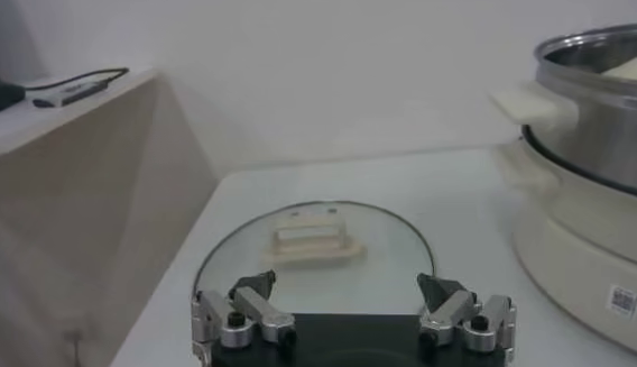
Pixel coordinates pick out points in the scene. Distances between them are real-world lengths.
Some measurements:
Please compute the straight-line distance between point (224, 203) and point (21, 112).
27.5 cm
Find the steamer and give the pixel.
(612, 127)
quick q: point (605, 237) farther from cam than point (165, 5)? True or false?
false
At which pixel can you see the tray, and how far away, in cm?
I don't see the tray anywhere in the frame.
